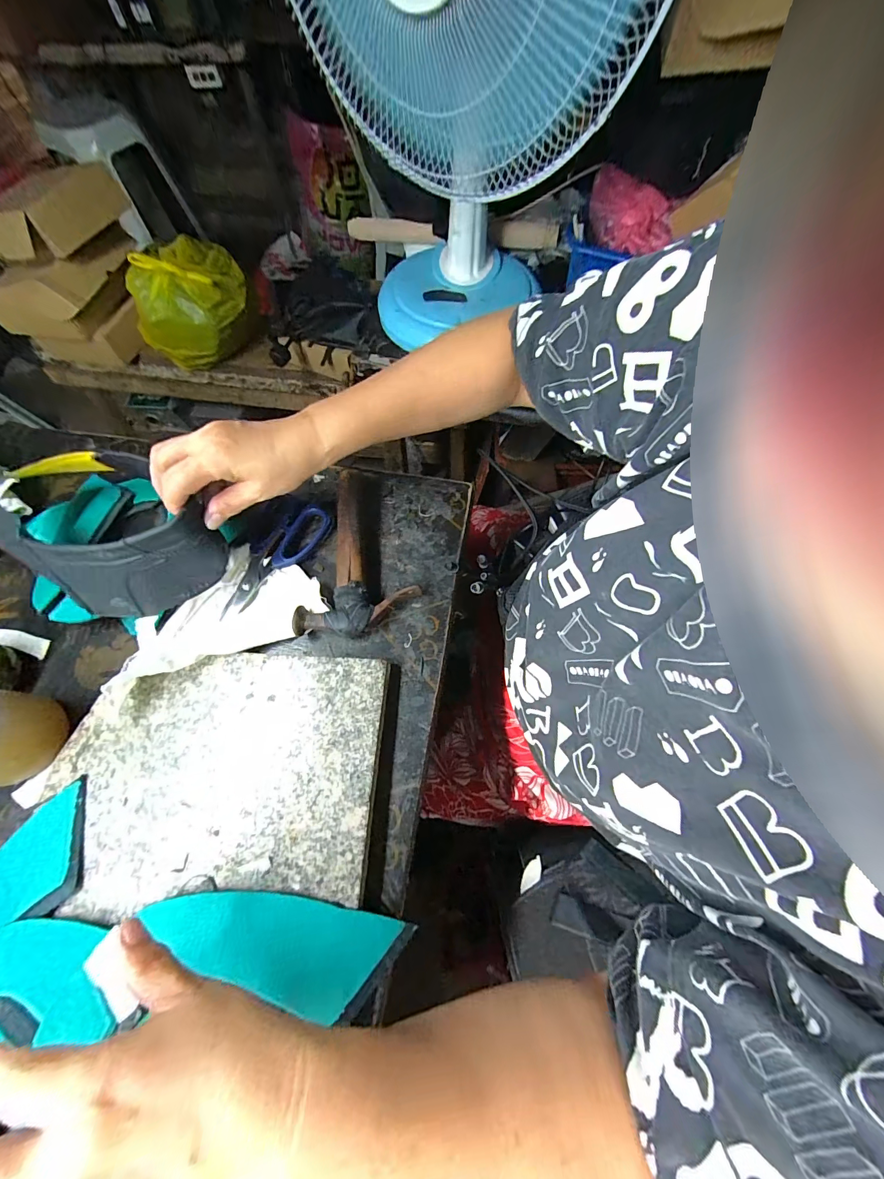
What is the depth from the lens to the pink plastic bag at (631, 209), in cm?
53.5
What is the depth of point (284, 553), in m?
0.39
